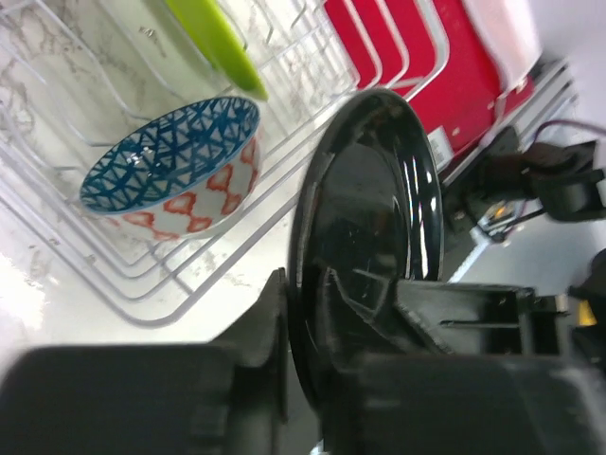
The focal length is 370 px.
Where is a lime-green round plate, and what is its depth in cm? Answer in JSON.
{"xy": [203, 19], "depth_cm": 18.5}
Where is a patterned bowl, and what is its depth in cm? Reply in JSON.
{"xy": [177, 175], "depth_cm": 27.5}
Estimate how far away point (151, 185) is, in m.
0.27
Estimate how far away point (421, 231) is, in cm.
22.6
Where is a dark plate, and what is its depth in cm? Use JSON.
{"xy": [369, 208], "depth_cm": 19.0}
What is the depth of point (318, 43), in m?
0.37
